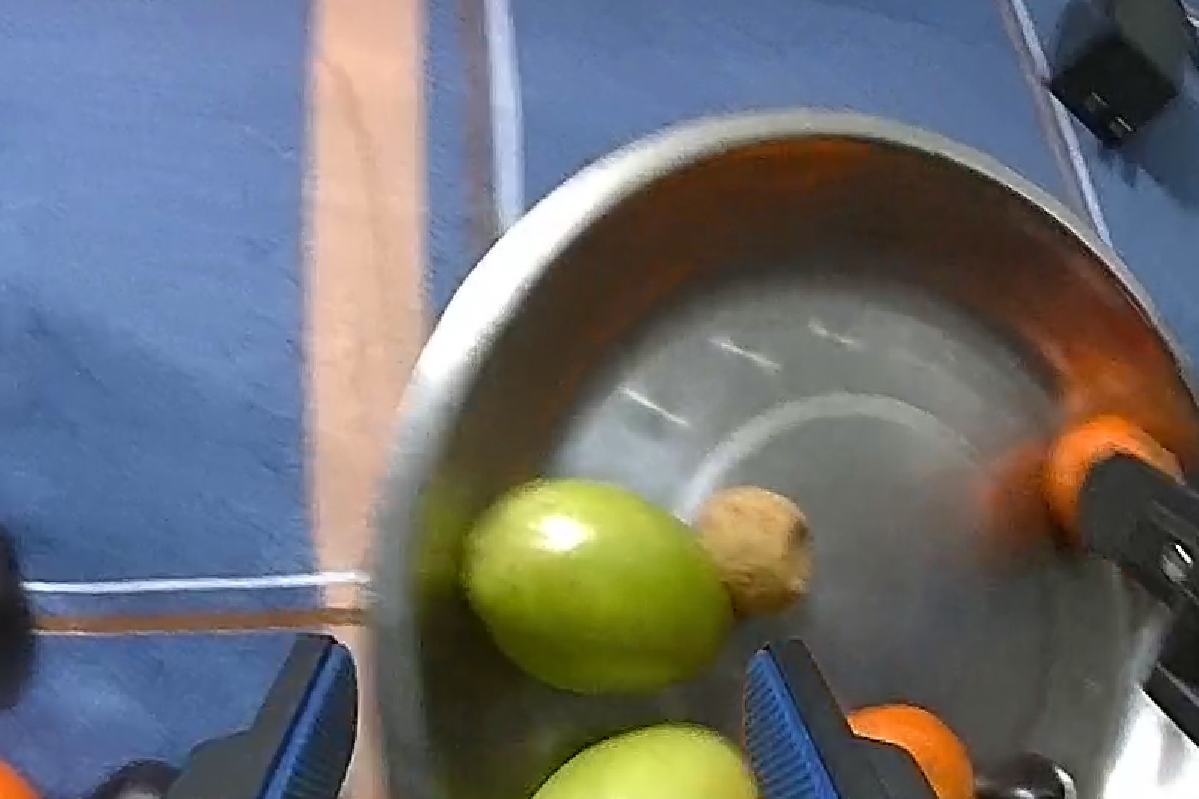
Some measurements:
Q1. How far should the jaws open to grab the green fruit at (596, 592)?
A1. ~4.8 centimetres

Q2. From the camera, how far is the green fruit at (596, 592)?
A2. ~15.8 centimetres

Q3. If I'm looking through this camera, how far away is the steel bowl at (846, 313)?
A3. ~22.5 centimetres

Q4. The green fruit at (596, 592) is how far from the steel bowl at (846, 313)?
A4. ~11.1 centimetres

